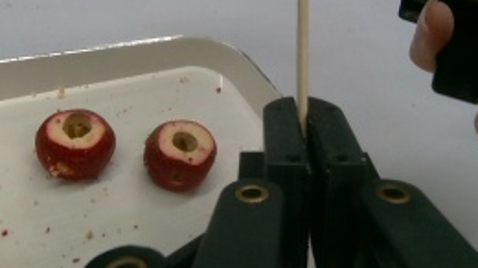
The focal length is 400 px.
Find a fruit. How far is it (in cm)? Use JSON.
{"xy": [74, 134], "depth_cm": 16.4}
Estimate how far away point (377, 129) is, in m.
0.260
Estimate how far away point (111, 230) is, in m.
0.152
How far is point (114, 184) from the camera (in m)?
0.166
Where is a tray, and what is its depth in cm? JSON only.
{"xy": [34, 223], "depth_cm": 14.4}
